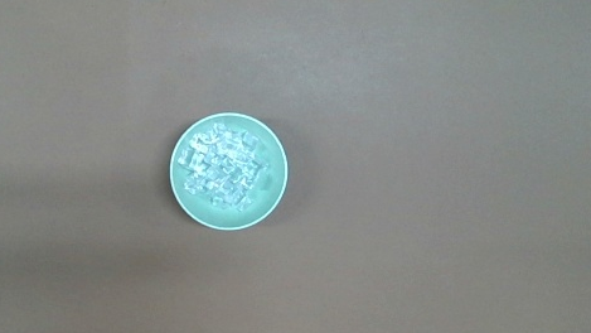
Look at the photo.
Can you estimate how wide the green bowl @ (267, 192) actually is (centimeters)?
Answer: 13.5 centimeters.
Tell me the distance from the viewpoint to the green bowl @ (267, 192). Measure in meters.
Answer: 0.585 meters.
